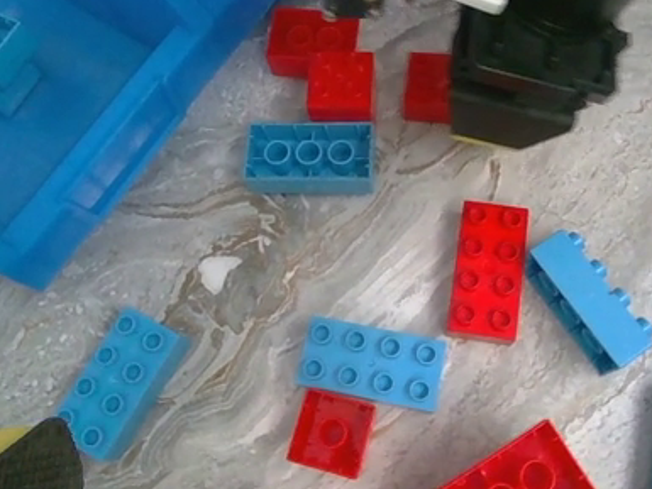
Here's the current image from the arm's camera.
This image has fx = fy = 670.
Q1. Someone meant to say 'the left one' of the red eight-stud brick located at [490, 271] and the tilted blue brick located at [588, 300], as the camera sees them, but said 'the right one' by mistake. Which did they intend, the tilted blue brick located at [588, 300] or the red eight-stud brick located at [490, 271]?
A1. the red eight-stud brick

Q2. In a horizontally flipped copy of this image, which side of the red eight-stud brick located at [490, 271] would the tilted blue brick located at [588, 300] be on, left or right?
A2. left

